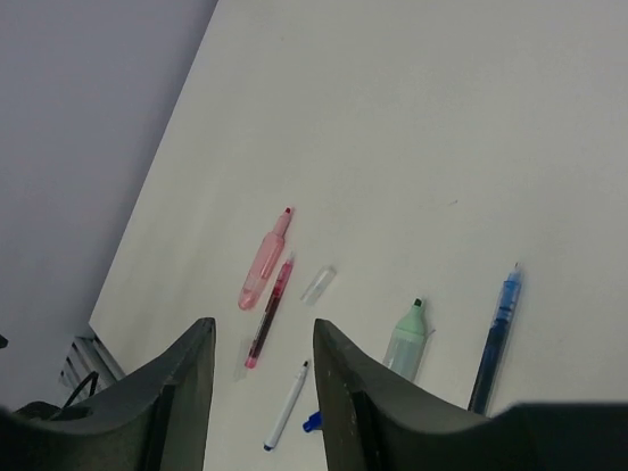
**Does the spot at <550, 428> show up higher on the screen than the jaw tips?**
No.

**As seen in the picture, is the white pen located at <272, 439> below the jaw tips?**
Yes.

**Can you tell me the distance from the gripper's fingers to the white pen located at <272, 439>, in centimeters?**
Approximately 28.3 cm.

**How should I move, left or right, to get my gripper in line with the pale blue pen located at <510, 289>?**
Right, no doubt.

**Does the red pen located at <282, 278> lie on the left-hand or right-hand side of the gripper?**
Confirmed: right.

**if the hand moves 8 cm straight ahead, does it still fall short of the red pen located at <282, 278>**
yes

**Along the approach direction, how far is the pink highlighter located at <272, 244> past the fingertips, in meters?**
0.240 m in the pointing direction.

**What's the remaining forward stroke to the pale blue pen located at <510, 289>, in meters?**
0.091 m.

